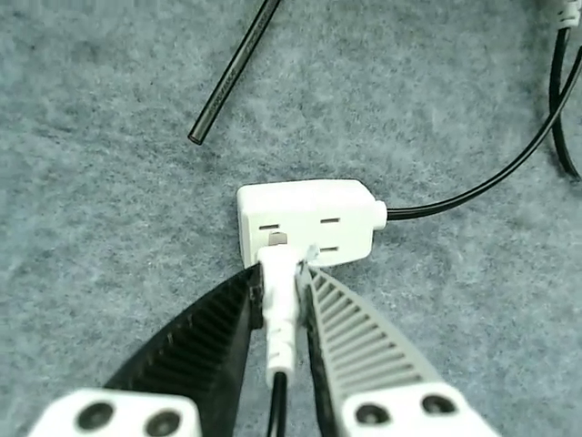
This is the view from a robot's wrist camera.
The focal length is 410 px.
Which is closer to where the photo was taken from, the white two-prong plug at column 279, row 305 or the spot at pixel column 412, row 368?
the spot at pixel column 412, row 368
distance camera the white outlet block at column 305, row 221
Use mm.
147 mm
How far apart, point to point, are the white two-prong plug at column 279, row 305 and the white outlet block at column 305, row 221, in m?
0.035 m
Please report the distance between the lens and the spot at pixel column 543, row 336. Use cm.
20.1 cm
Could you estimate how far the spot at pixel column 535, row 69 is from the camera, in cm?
19.3 cm
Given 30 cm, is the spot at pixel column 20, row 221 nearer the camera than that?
yes
